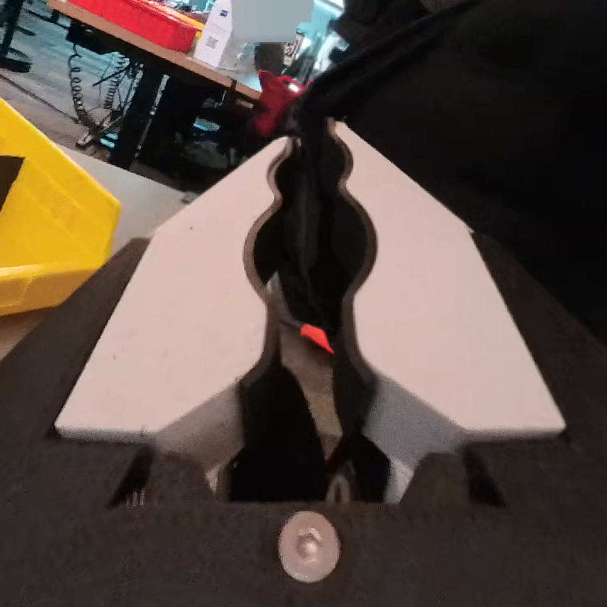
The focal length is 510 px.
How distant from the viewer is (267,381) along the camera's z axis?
79 mm

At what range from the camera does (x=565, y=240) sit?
0.128 metres

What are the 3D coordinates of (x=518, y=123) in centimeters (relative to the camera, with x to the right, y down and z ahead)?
(5.3, -4.5, 11.6)

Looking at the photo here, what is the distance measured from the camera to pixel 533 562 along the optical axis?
0.054 metres

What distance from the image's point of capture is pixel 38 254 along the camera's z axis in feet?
1.540

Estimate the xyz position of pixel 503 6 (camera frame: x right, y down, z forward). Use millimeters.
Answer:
(48, -71, 107)

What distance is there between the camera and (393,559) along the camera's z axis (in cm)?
5.4

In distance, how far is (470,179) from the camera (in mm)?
127

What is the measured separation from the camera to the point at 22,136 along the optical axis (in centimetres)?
46.9

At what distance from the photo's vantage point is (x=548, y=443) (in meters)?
0.067

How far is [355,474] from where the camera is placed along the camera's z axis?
41.4 centimetres
